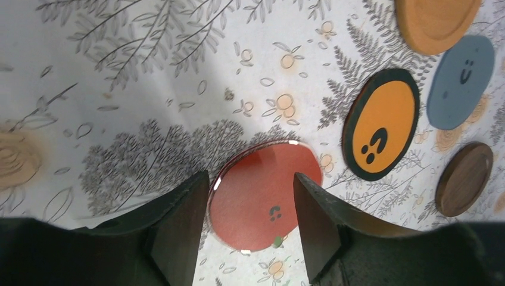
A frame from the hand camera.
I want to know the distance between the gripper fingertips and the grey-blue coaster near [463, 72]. 221 mm, roughly.
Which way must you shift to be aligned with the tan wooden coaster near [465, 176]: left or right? Right, no doubt.
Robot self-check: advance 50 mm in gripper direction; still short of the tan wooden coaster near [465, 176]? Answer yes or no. yes
